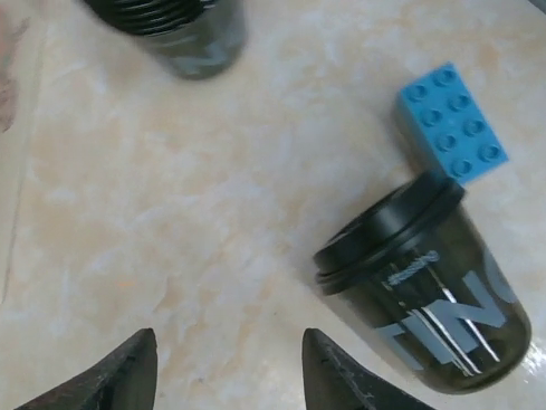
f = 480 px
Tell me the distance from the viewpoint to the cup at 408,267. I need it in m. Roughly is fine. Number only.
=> 0.23
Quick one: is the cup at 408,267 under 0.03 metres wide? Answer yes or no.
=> no
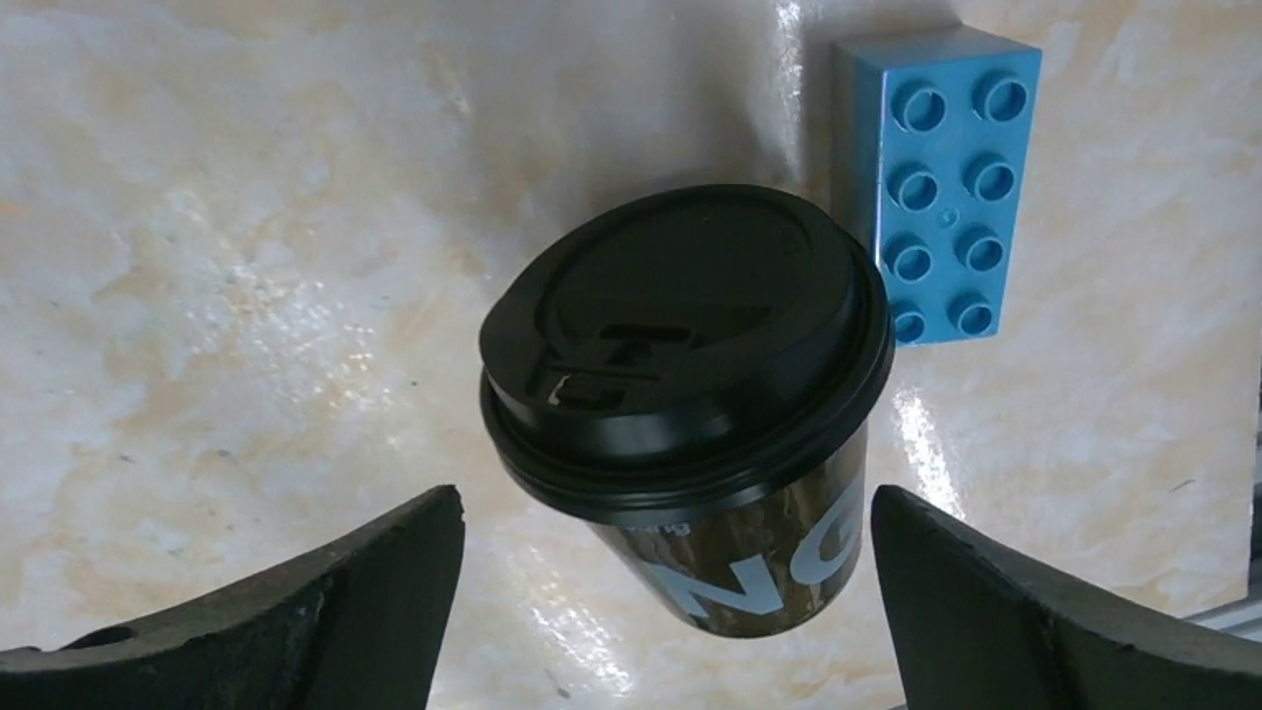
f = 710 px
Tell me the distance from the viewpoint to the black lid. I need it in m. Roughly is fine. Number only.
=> 0.14
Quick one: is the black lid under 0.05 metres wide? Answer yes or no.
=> no
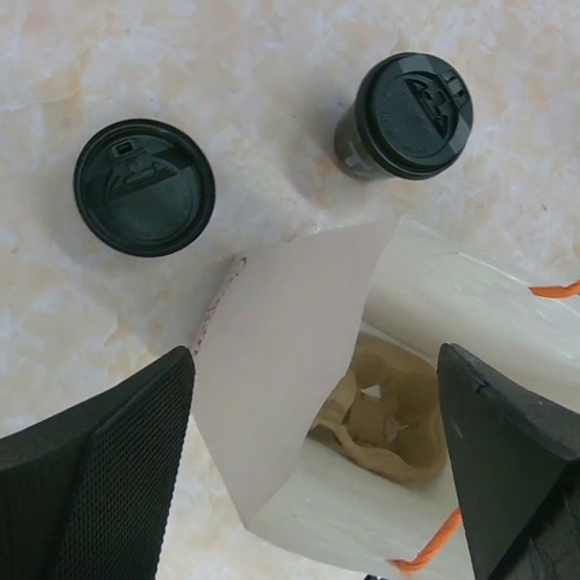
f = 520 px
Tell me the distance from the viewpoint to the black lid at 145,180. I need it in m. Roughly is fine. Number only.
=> 0.36
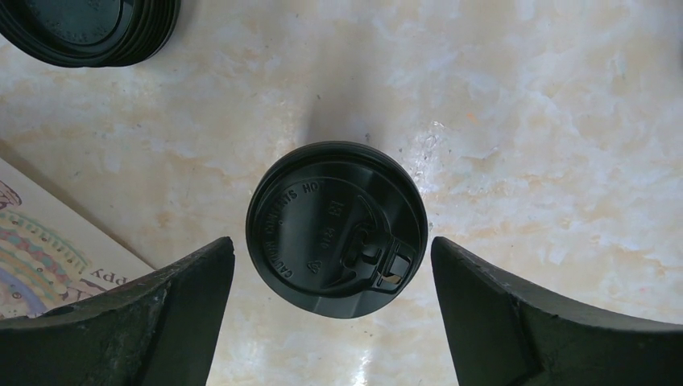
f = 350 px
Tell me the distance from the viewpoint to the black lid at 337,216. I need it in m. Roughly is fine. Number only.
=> 0.16
